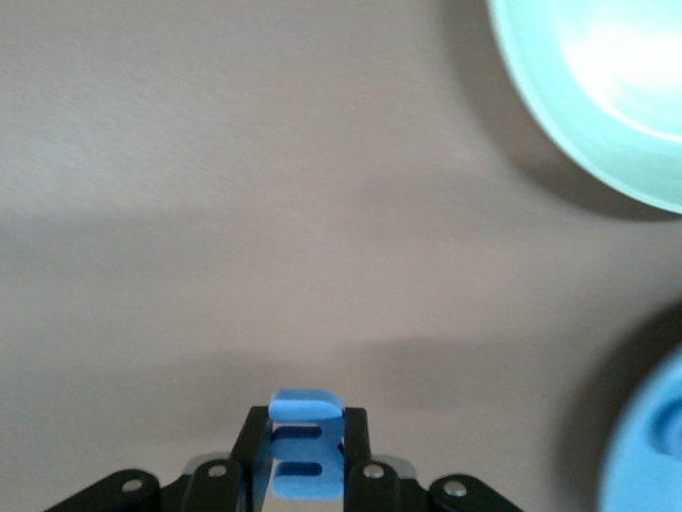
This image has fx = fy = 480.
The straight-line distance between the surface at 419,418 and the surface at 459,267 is 7.6 centimetres.
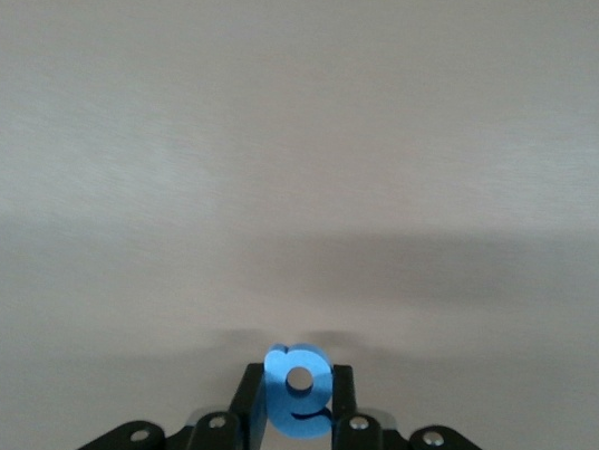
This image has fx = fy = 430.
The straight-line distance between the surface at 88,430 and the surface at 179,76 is 15.8 centimetres.
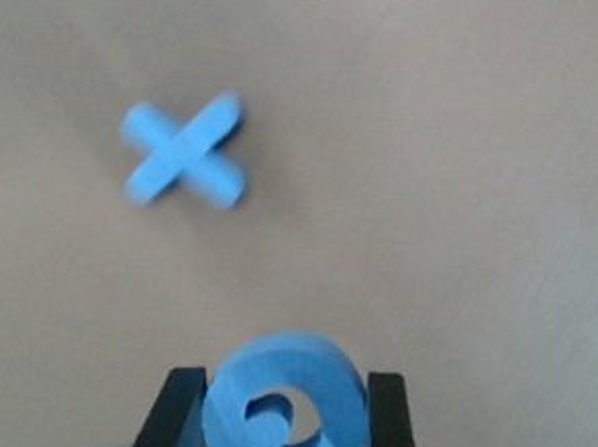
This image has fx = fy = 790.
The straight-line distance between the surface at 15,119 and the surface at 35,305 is 5.6 centimetres.
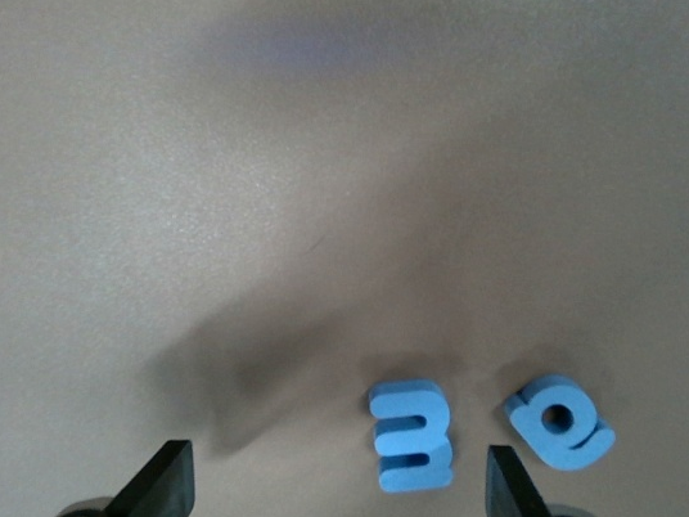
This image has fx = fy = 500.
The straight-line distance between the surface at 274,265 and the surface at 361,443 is 6.6 centimetres.
